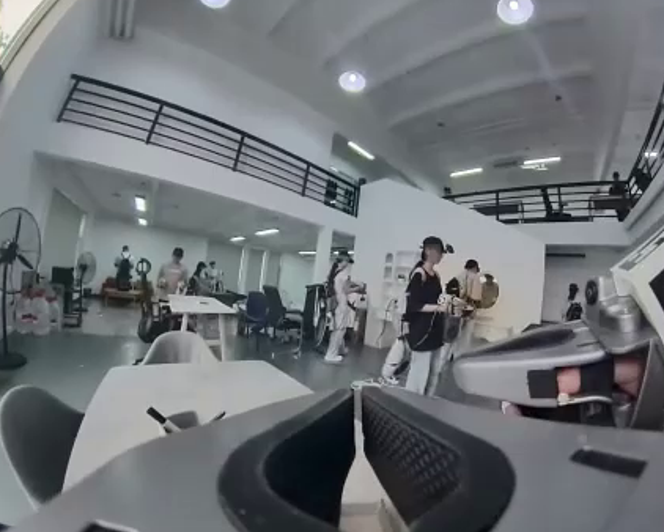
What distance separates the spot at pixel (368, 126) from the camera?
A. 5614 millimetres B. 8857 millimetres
A
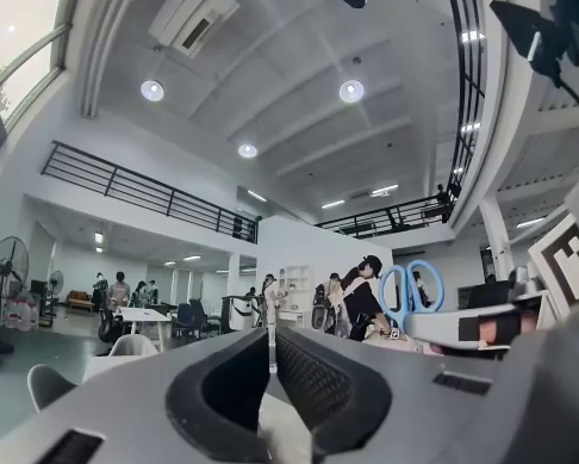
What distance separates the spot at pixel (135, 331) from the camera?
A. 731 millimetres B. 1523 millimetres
B
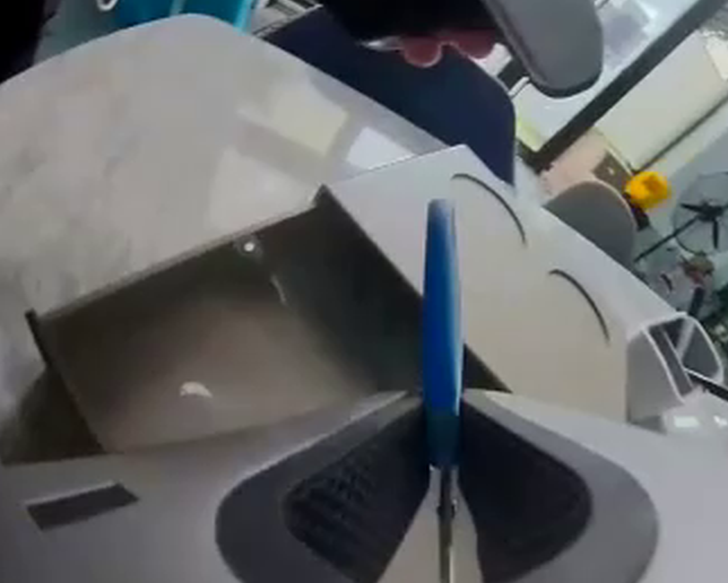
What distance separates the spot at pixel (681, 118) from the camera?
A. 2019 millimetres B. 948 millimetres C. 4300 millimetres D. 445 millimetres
A
